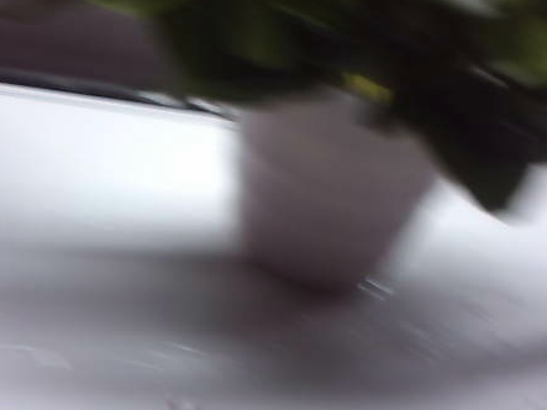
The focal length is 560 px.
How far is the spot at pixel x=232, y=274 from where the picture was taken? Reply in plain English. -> Its depth is about 34.0 centimeters.
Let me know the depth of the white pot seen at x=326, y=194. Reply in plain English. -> 30.4 centimeters or so.
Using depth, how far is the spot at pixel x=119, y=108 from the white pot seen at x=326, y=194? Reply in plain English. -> 25.8 centimeters
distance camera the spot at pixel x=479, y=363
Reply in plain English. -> I'd estimate 32.5 centimeters.
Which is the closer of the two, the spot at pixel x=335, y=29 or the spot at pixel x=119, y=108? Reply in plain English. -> The spot at pixel x=335, y=29 sits closer.
